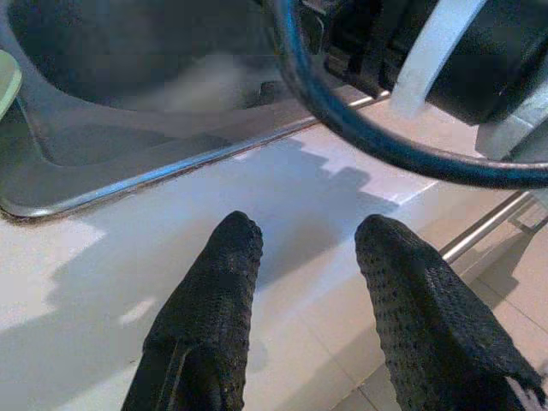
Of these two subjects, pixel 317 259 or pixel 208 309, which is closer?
pixel 208 309

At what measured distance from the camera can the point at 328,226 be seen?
5.55 inches

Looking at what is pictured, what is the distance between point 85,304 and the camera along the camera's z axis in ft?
0.36

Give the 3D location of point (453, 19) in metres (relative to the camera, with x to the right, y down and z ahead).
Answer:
(0.041, -0.043, 0.080)

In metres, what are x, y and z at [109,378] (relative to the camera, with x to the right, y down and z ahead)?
(-0.051, 0.052, 0.104)

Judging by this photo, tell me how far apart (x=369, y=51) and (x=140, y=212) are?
0.319 feet

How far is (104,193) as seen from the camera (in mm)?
132

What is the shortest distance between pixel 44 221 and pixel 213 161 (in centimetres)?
6.7

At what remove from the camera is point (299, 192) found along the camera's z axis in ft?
0.49

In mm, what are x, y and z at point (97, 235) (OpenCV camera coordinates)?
(-64, 11, 122)

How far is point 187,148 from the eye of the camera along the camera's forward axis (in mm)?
155

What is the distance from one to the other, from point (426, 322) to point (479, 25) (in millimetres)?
72

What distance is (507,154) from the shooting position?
9.6 cm

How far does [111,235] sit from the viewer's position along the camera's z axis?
123 mm

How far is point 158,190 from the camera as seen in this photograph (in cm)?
13.8

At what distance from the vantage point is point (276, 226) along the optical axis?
0.447 feet

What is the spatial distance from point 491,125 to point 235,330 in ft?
0.29

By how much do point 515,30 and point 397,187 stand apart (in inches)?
3.35

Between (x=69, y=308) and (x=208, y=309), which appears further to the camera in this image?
(x=69, y=308)

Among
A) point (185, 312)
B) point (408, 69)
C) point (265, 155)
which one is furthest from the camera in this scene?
point (265, 155)

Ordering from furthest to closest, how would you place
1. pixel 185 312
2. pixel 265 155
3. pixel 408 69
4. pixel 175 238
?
pixel 265 155
pixel 175 238
pixel 408 69
pixel 185 312

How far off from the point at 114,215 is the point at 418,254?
0.10 m

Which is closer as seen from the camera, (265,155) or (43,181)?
(43,181)
